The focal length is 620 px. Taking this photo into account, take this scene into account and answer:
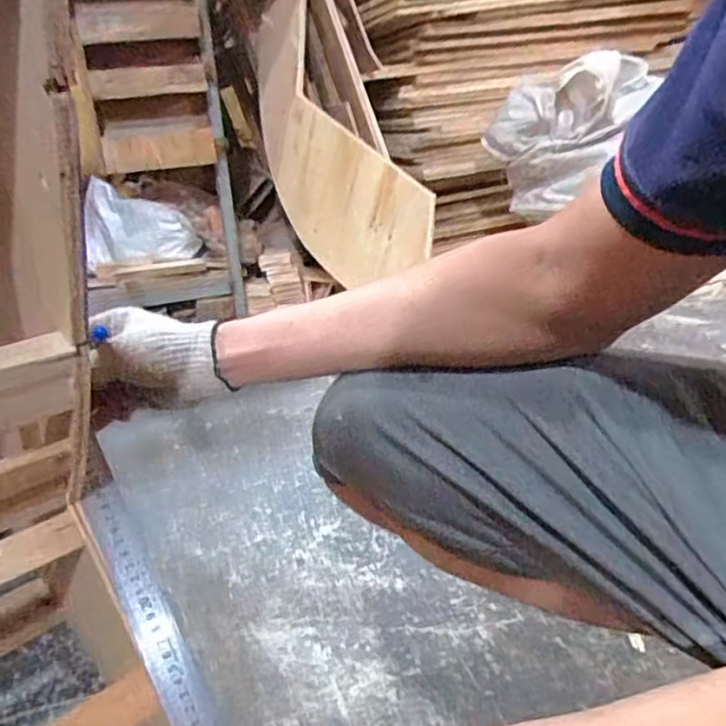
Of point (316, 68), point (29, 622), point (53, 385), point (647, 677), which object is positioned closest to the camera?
point (53, 385)

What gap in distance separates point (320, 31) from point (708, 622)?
55.16 inches

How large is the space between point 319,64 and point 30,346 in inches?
51.57

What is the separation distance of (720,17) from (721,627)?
287 millimetres

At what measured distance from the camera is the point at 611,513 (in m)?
0.350

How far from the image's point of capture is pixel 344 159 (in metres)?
1.289

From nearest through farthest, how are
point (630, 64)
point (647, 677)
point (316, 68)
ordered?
point (647, 677), point (630, 64), point (316, 68)

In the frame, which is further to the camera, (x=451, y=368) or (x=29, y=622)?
(x=29, y=622)

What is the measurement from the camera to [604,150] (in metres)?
1.309

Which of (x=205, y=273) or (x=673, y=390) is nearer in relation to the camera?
(x=673, y=390)

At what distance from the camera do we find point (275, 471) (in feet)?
2.942

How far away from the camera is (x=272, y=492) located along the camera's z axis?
0.845 meters

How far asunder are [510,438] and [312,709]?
33.5 cm

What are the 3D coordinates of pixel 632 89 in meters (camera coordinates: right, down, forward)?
(0.536, -0.546, 1.264)

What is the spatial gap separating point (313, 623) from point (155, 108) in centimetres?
107.8

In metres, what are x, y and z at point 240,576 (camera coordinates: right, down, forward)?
(-0.141, 0.245, 0.697)

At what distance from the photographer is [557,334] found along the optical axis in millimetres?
381

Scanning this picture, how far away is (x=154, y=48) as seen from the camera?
118.4 cm

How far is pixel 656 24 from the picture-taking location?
1653 millimetres

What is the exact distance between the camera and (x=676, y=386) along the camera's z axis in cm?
38.2

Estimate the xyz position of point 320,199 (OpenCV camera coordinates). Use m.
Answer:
(-0.096, -0.368, 1.388)

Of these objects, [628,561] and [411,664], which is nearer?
[628,561]

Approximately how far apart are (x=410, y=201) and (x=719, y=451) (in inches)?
38.57
